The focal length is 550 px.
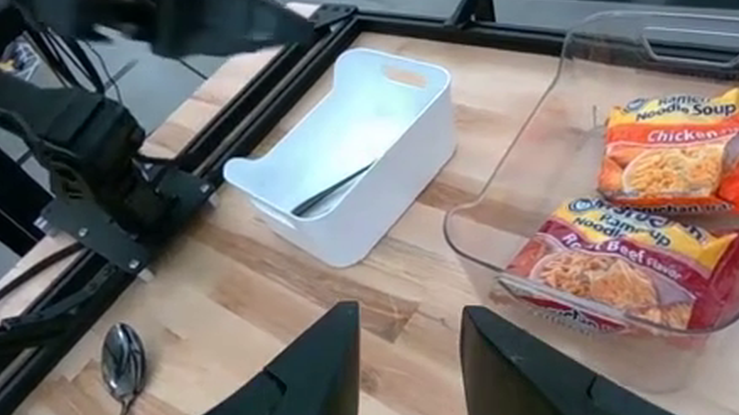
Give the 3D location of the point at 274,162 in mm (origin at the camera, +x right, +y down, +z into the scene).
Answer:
(-95, -44, 550)

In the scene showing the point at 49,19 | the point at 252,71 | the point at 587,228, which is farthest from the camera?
the point at 252,71

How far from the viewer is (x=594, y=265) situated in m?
0.355

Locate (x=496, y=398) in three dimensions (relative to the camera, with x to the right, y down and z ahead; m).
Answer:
(0.019, 0.029, 0.082)

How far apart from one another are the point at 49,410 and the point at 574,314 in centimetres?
46.6

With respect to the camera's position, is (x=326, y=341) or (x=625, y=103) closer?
(x=326, y=341)

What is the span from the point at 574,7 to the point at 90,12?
2.163 metres

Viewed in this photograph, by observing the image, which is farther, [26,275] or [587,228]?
[26,275]

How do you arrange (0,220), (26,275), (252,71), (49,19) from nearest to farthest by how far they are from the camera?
(49,19) < (26,275) < (252,71) < (0,220)

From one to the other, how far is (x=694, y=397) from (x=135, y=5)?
401 mm

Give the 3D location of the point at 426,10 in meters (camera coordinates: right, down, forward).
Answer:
(0.069, -0.241, 0.688)

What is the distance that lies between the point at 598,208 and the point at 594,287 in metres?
0.078

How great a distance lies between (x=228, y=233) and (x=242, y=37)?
0.300 metres

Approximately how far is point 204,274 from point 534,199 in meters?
0.321

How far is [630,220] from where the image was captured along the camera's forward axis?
0.386m

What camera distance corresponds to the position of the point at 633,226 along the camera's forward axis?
0.377 metres

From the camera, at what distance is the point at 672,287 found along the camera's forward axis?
343 millimetres

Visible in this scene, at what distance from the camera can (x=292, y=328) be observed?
46.8cm

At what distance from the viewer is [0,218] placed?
998mm

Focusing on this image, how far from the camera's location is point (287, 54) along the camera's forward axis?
73.0cm

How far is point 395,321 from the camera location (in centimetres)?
44.1

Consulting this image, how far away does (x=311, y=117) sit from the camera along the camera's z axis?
22.51 inches

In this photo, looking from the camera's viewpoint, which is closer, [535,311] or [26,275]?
[535,311]
